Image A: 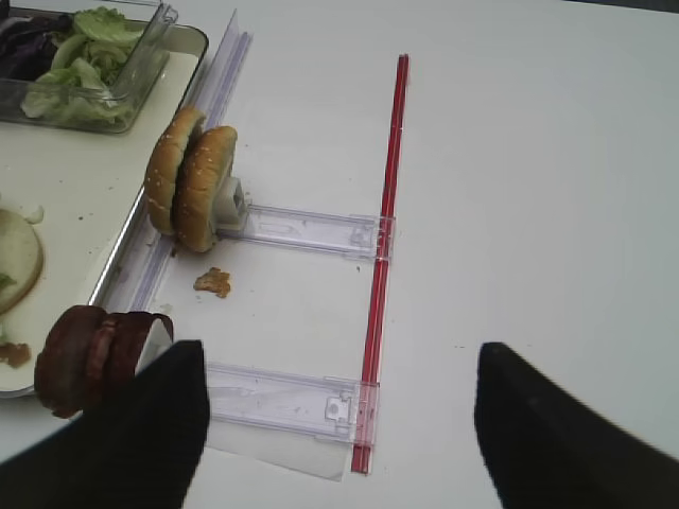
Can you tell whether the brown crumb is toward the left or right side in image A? Left
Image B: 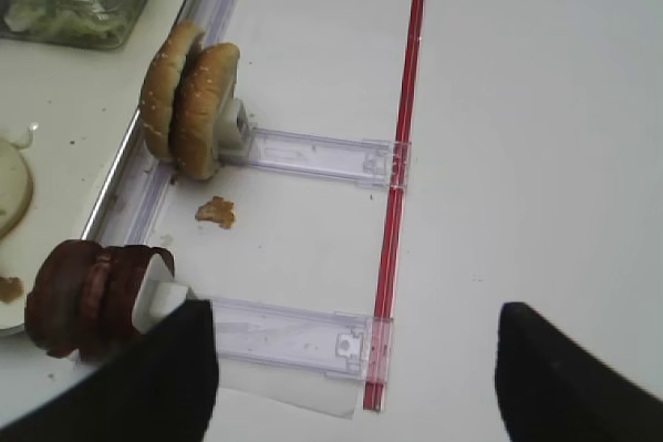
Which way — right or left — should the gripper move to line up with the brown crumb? Left
